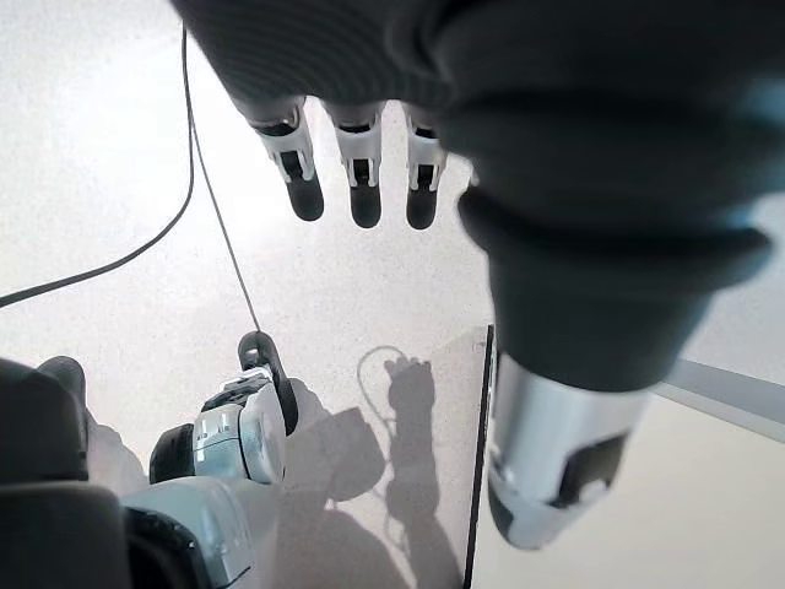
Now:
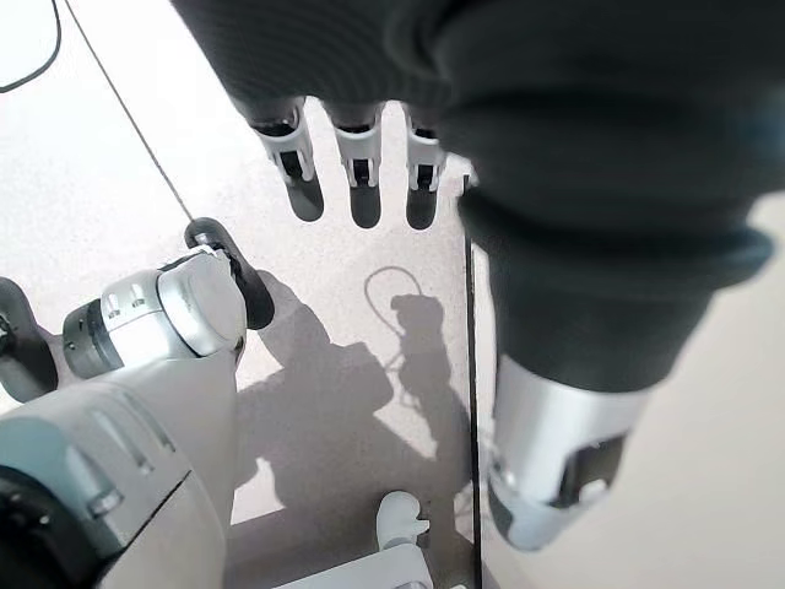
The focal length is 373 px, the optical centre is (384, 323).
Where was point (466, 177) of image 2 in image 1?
[493, 327]
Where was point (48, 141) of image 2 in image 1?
[148, 255]
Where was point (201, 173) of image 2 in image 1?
[266, 296]
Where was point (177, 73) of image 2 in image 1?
[267, 219]
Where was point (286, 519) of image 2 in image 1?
out of view
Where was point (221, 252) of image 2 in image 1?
[268, 367]
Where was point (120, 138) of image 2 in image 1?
[208, 260]
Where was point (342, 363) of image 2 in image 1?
[351, 482]
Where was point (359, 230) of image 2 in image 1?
[391, 358]
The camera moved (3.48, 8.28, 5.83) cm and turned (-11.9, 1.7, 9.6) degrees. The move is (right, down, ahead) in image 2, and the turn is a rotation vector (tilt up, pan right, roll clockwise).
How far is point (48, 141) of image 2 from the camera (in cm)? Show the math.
In image 1: (148, 255)
Lens distortion: too large to triangulate
Depth by eye ≈ 53.7 cm
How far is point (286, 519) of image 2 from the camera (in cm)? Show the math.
In image 1: out of view, so can't triangulate
Depth by eye ≈ 76.8 cm
